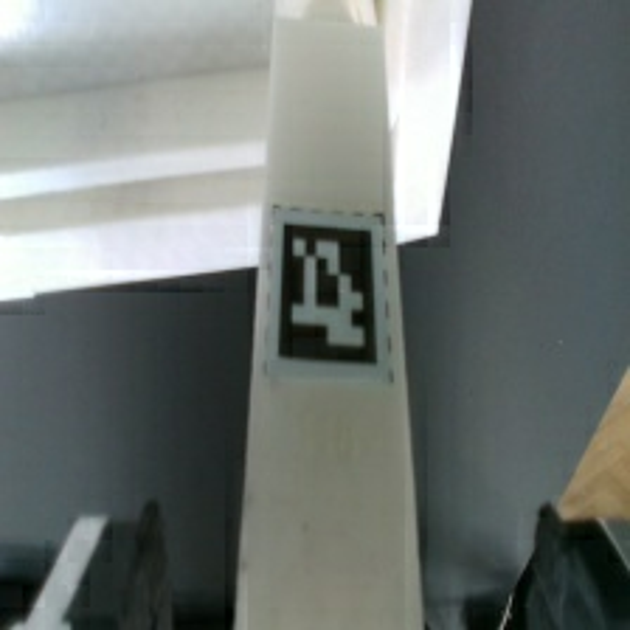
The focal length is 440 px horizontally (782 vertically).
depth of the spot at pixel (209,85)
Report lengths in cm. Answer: 17.4 cm
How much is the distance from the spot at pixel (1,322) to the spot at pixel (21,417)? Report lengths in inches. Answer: 2.2 in
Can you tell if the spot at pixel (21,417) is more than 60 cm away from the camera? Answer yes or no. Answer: no
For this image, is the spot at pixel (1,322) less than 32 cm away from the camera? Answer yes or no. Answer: yes
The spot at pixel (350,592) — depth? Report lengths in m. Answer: 0.077 m
